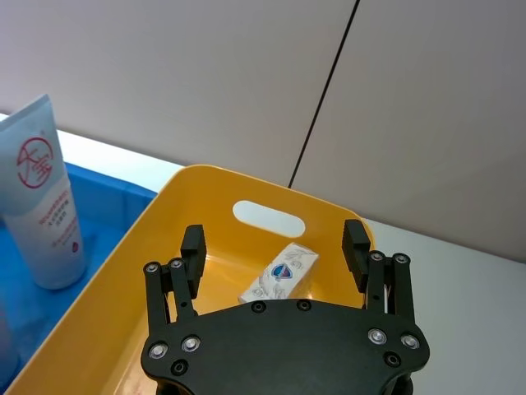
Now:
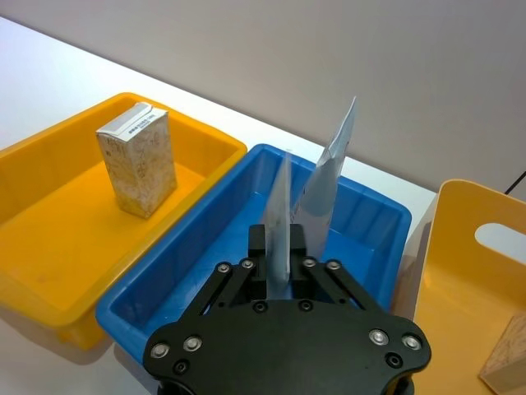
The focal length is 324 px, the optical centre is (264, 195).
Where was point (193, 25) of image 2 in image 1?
out of view
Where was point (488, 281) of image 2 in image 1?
[260, 255]
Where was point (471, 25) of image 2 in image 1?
[220, 28]
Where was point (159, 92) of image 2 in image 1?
out of view
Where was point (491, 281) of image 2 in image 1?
[262, 254]
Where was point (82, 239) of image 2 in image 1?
out of view
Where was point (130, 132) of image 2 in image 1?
out of view
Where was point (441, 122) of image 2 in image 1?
[227, 116]
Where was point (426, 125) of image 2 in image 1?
[216, 120]
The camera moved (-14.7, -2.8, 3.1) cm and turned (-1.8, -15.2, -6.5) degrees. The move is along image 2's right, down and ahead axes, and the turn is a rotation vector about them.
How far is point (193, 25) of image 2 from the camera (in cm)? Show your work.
In image 1: out of view, so can't triangulate
Estimated depth: about 46.9 cm
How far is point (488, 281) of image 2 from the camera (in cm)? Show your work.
In image 1: (260, 255)
Lens distortion: small
With the camera's turn undone = (260, 255) rotated by (1.8, 15.2, 6.5) degrees = (341, 250)
Disparity in x = 341 - 488 = -147 px
Pixels from centre = 341 - 264 = 77 px
Depth = (focal length * move right - pixels from centre * move ahead) / disparity = (324 * (-14.7) - 77 * 3.1) / (-147) = (-4762.8 - 238.7) / (-147) = -5001.5 / (-147) = 34.0 cm
